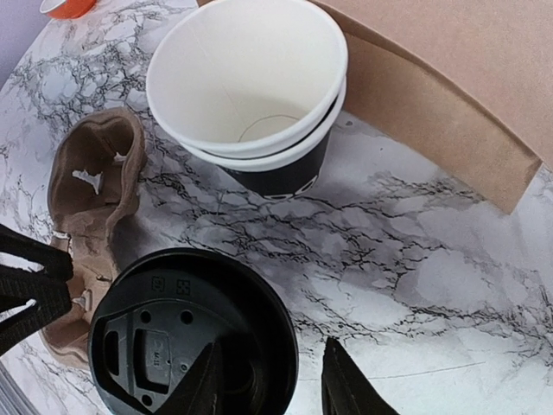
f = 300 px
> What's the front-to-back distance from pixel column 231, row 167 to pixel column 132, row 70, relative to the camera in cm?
That's about 16.9 cm.
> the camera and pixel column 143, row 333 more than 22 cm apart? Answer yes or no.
No.
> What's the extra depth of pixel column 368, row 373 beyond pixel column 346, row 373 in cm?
Roughly 11.3 cm farther from the camera.
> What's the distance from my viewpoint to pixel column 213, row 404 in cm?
Roughly 7.8 cm.
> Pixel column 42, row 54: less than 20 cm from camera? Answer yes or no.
No.
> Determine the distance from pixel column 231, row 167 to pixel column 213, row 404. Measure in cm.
Straight line: 9.1 cm.
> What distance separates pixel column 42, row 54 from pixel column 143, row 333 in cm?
About 52.0 cm, straight-line.
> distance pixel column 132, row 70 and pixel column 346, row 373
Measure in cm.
Best guess: 34.8 cm.
